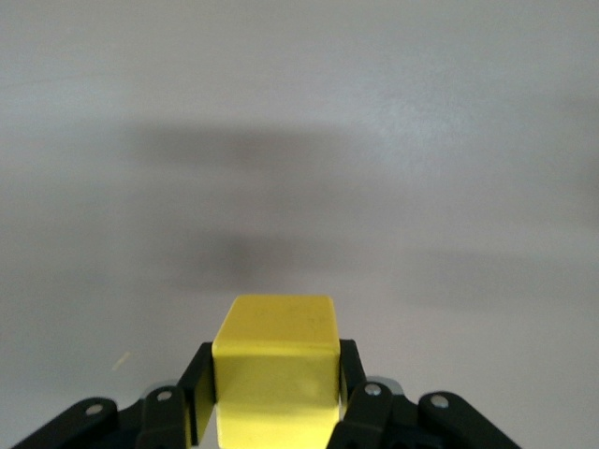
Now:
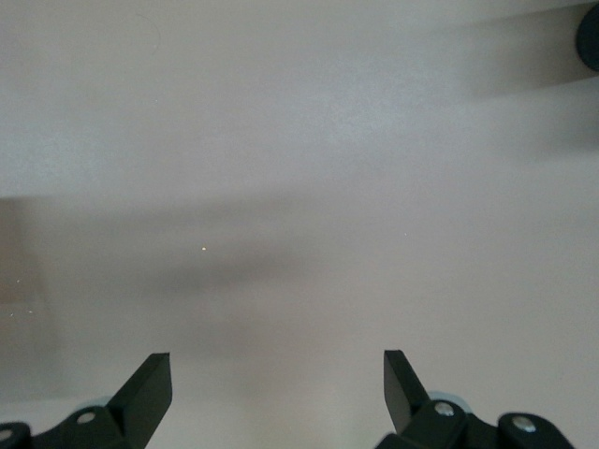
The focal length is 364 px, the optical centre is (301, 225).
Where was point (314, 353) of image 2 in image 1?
out of view
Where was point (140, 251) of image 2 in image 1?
[25, 340]
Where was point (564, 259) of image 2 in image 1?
out of view
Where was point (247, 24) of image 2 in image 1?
[243, 27]
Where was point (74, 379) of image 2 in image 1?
out of view
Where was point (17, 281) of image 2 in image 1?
out of view
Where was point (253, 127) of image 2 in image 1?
[224, 197]
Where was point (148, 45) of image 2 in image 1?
[68, 27]
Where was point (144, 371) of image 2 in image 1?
on the gripper
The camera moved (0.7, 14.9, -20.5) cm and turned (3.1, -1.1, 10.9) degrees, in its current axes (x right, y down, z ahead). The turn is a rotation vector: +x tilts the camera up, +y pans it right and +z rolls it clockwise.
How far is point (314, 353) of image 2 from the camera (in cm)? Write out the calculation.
In image 1: out of view, so can't triangulate
Depth by eye ≈ 59.8 cm
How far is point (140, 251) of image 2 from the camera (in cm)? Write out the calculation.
In image 1: (25, 340)
Lens distortion: small
Without the rotation = (25, 340) rotated by (-3.1, 1.1, -10.9) degrees = (58, 411)
Disparity in y = 411 - 251 = 160 px
Pixels from centre = 411 - 225 = 186 px
Depth = (focal length * move down - pixels from centre * move ahead) / disparity = (364 * 14.9 - 186 * (-20.5)) / 160 = (5423.6 - (-3813)) / 160 = 9236.6 / 160 = 57.7 cm
